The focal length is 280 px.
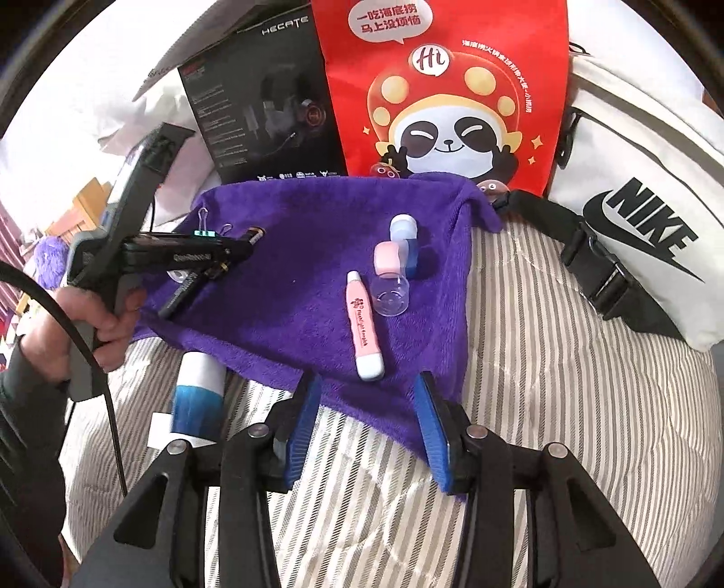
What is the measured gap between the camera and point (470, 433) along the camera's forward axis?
0.233ft

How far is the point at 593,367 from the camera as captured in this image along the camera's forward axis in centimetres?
15.3

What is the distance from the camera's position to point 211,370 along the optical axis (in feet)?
0.553

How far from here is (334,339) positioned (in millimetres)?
195

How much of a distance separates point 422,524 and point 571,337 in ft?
0.551

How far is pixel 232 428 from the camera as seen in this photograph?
16.8 cm

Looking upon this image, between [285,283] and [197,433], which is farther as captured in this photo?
[285,283]

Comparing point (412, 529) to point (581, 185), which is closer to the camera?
point (412, 529)

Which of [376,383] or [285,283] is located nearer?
[376,383]

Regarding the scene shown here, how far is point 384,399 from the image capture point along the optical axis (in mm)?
150

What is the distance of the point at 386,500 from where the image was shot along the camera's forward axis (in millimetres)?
132

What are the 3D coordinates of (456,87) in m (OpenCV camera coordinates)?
(0.079, -0.196, 0.181)

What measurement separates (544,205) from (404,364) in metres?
0.215

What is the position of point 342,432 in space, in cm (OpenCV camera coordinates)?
(-1.6, 7.7, 16.0)

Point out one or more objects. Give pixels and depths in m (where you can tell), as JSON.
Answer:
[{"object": "striped bed", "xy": [565, 385], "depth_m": 0.151}, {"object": "clear cap", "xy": [391, 296]}, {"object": "pink pen-shaped tube", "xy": [362, 332], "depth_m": 0.182}]

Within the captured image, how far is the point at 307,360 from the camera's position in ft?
0.613

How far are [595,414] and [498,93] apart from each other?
27.0 cm

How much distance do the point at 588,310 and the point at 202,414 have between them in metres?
0.303
